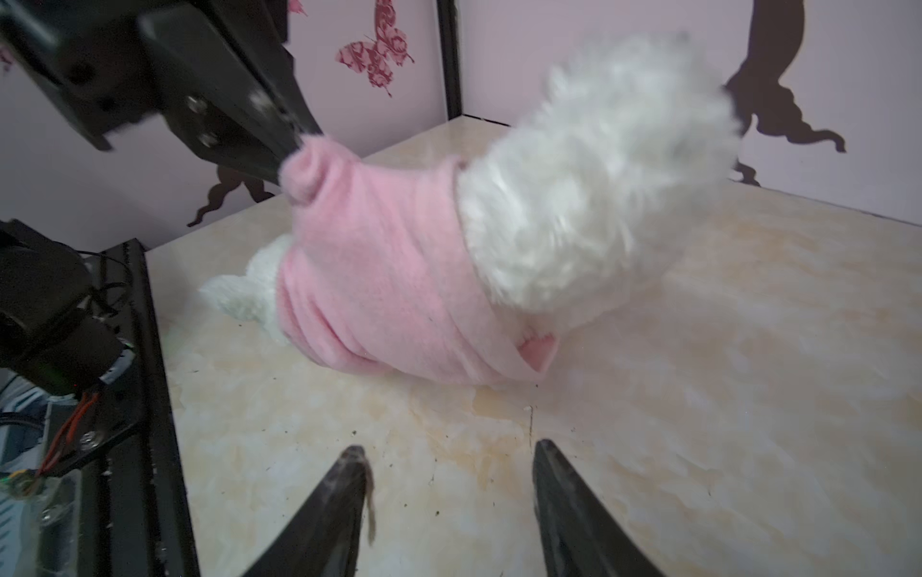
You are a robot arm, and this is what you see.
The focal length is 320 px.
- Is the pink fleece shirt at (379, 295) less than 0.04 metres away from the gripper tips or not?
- no
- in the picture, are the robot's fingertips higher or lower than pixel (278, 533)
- higher
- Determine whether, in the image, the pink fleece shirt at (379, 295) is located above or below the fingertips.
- above
